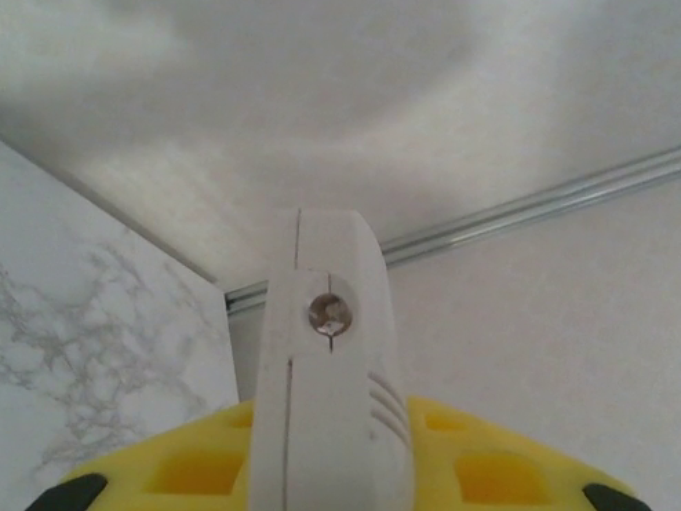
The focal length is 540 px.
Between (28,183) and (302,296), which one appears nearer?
(302,296)

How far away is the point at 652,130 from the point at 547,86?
0.240m

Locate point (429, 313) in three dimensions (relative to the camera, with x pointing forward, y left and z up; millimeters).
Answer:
(832, -137, -89)

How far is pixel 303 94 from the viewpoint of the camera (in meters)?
0.520

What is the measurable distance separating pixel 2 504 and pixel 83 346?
6.07 inches

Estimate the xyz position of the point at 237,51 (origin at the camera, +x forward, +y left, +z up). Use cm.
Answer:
(45.8, 8.7, 17.4)

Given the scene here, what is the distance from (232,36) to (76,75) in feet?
0.439

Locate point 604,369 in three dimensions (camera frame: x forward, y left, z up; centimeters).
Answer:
(73.9, -36.4, -15.8)

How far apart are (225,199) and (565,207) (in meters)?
0.515

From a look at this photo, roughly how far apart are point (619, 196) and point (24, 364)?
0.806 metres

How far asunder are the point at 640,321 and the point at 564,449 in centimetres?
20.9

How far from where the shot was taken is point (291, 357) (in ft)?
0.202

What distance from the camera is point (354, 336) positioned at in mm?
63

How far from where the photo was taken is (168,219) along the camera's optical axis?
66.6cm

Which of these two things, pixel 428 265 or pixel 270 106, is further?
pixel 428 265

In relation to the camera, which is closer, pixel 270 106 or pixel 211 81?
pixel 211 81

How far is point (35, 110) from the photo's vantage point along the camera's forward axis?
1.537 ft

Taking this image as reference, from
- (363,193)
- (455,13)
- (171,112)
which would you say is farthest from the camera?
(363,193)

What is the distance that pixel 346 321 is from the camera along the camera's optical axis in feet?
0.212

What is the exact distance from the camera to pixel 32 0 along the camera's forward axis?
380 mm

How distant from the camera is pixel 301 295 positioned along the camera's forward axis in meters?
0.068

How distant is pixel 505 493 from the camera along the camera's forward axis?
0.064 meters

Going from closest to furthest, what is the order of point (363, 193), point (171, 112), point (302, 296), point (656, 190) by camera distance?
point (302, 296)
point (171, 112)
point (363, 193)
point (656, 190)
